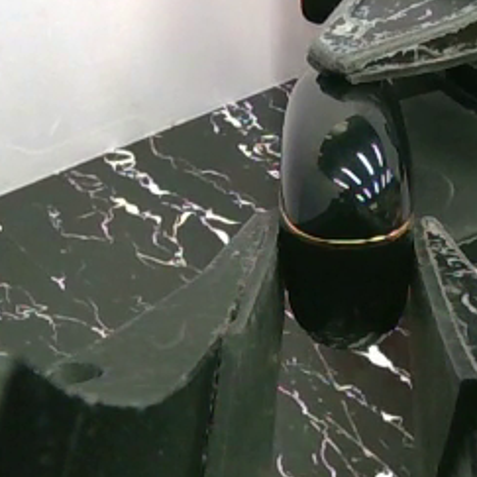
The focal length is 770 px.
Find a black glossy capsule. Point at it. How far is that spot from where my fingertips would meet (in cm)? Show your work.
Where the fingertips would meet: at (344, 238), depth ~ 14.9 cm
Black glossy capsule: at (344, 240), depth ~ 12.1 cm
Forward = object depth - fingertip depth = 12.1 - 14.9 = -2.8 cm
Right of the fingertips ~ 0.0 cm
Down from the fingertips ~ -0.3 cm
Straight-line distance = sqrt(forward**2 + right**2 + down**2) = sqrt((-2.8)**2 + 0.0**2 + (-0.3)**2) = 2.8 cm
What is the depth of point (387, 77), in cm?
14.3
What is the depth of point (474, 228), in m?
0.176
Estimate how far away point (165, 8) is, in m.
0.717
